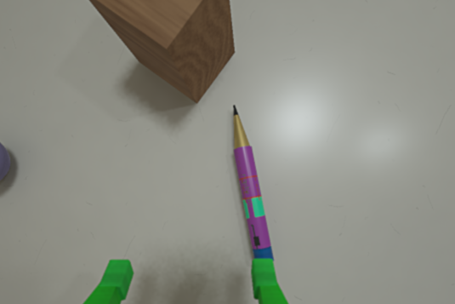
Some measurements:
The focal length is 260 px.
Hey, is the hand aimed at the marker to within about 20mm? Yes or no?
No.
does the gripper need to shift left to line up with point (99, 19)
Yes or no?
Yes.
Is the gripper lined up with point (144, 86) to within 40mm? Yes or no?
No.
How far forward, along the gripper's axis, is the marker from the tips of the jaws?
Approximately 62mm.
